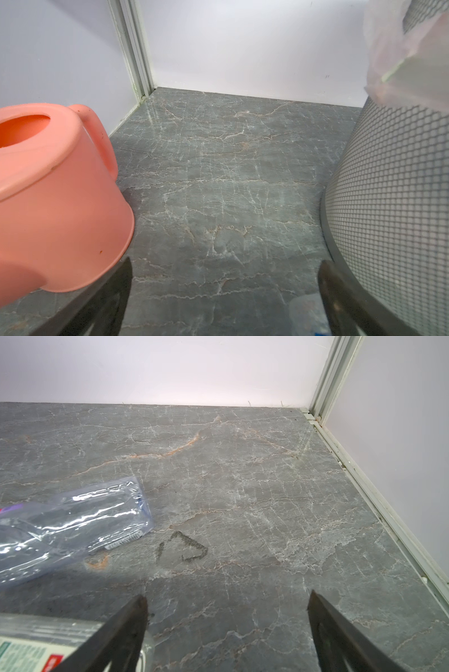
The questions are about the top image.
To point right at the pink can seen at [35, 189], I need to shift 97 mm to the left and 33 mm up.
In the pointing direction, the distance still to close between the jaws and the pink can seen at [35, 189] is 24 mm.
